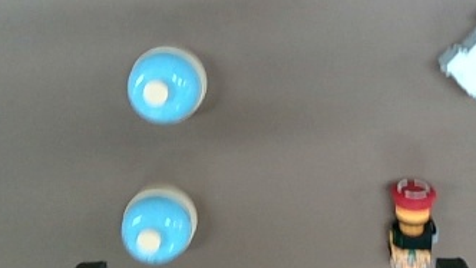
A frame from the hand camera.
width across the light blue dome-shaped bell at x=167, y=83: 6.0 cm.
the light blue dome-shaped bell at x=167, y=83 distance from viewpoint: 43.4 cm.
